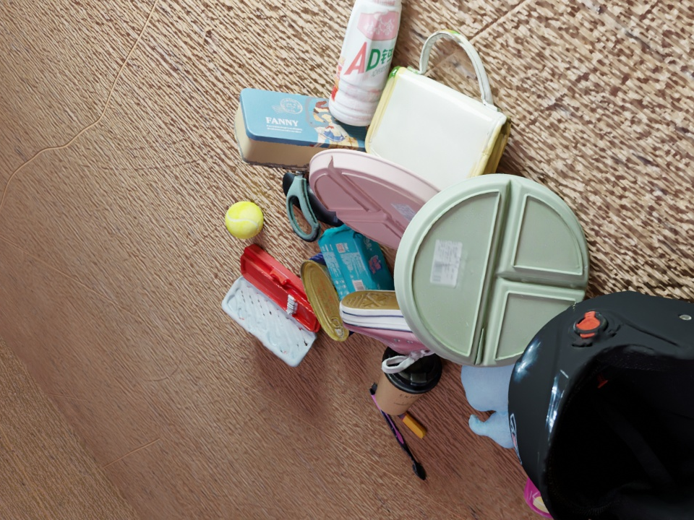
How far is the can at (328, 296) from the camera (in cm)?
108.4
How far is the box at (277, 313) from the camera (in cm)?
120.1
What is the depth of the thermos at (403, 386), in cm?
103.1
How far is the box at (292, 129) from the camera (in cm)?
86.9
